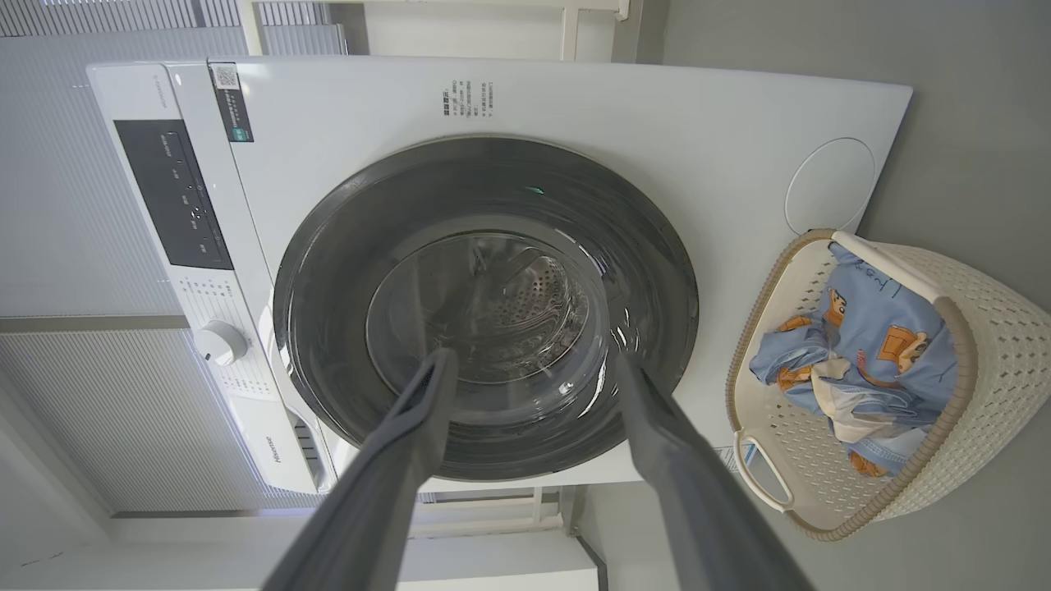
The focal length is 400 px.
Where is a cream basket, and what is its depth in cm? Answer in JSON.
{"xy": [841, 499], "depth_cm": 42.1}
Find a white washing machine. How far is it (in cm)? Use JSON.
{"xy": [534, 214], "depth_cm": 38.6}
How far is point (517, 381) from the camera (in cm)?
57.1
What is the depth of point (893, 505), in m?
0.316
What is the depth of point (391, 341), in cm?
50.8
